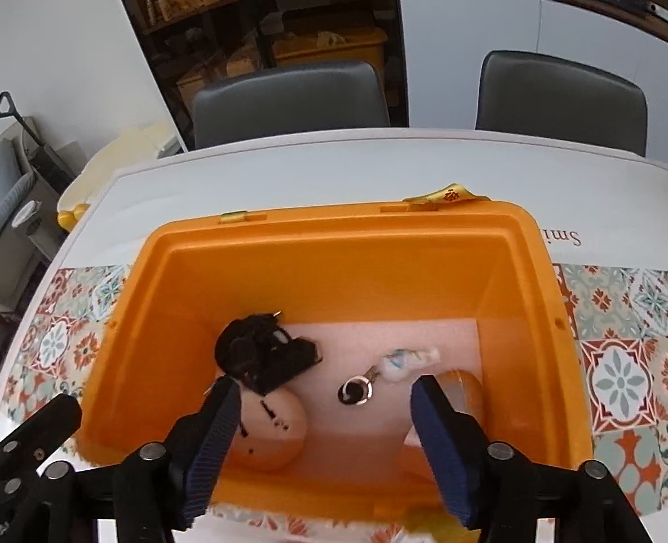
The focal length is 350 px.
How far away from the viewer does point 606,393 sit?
0.819ft

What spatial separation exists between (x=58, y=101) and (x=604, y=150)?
2274 mm

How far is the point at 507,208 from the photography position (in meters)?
0.218

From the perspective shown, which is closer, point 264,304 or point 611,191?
point 264,304

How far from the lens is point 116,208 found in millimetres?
577

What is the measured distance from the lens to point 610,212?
1.272ft

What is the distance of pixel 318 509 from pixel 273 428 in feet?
0.424

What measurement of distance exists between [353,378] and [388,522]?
0.176 metres

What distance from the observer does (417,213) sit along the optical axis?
22.6 cm

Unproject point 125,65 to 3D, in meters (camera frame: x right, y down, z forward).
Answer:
(-0.954, -0.983, 1.200)

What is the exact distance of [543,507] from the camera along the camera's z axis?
0.195 ft

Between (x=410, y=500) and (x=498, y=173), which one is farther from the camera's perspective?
(x=498, y=173)

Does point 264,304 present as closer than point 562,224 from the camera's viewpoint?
Yes

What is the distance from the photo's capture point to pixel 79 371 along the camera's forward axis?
358mm

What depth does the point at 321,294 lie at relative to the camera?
0.970ft

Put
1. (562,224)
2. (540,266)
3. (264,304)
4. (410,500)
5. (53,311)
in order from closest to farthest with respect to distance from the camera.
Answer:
(410,500), (540,266), (264,304), (562,224), (53,311)

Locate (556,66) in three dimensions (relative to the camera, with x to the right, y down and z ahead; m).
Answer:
(0.403, -0.379, 0.454)

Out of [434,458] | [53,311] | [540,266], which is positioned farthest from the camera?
[53,311]

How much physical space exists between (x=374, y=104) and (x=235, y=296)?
434 millimetres

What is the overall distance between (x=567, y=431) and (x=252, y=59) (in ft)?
4.263

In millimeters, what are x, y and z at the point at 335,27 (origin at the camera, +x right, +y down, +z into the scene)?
(10, -928, 1084)

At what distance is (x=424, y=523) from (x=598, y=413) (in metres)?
0.252

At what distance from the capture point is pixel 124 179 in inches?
25.60
